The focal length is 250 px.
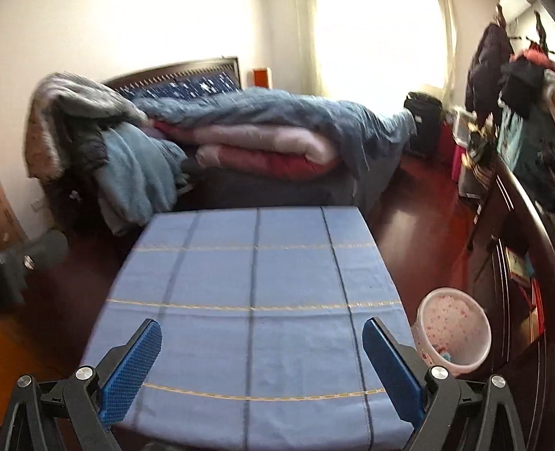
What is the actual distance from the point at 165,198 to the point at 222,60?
100.36 inches

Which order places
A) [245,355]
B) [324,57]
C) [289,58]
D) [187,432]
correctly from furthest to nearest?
1. [289,58]
2. [324,57]
3. [245,355]
4. [187,432]

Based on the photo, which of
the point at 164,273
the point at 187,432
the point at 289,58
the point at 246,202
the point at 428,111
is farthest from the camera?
the point at 289,58

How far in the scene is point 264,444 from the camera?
22.3 cm

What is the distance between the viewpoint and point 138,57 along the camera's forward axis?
168.4cm

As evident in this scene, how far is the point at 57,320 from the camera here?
3.011 ft

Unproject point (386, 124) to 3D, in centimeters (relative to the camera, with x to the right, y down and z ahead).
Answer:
(58.7, -54.8, 115.5)

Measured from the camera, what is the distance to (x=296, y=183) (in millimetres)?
769

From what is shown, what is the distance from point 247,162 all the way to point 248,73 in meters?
2.843

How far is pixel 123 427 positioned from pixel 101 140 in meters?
0.785

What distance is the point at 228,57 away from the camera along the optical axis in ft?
8.321

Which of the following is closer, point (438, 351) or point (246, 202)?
point (438, 351)

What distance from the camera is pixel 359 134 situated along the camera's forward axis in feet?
2.156

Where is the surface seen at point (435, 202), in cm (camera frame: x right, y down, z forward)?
(126.9, -21.0, 168.7)

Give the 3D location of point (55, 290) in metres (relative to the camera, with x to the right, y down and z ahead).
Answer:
(-1.449, 0.386, 1.090)

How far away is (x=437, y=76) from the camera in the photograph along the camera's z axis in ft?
6.654

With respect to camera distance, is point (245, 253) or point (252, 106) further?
point (252, 106)

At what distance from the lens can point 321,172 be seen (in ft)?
2.303

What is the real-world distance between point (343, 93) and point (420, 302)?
9.279 ft

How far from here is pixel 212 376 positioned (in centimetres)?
30.4

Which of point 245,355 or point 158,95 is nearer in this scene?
point 245,355

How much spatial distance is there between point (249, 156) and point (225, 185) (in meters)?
0.181

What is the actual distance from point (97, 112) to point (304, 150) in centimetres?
67.8
